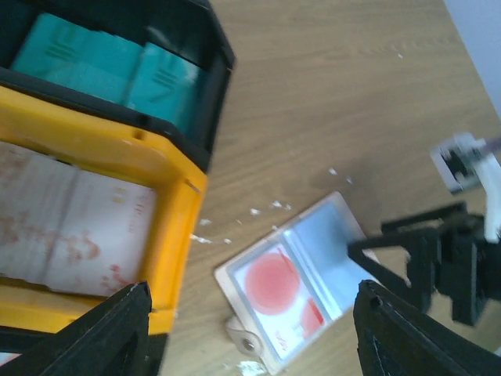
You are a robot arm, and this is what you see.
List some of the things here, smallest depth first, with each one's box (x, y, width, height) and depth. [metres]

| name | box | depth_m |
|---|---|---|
| black plastic bin | [0, 327, 169, 49] | 0.149 |
| yellow plastic bin | [0, 87, 207, 247] | 0.203 |
| white box | [0, 143, 77, 140] | 0.223 |
| white box | [44, 172, 112, 124] | 0.230 |
| black plastic bin | [0, 0, 235, 172] | 0.254 |
| teal box | [11, 13, 131, 90] | 0.262 |
| teal box | [124, 43, 80, 91] | 0.274 |

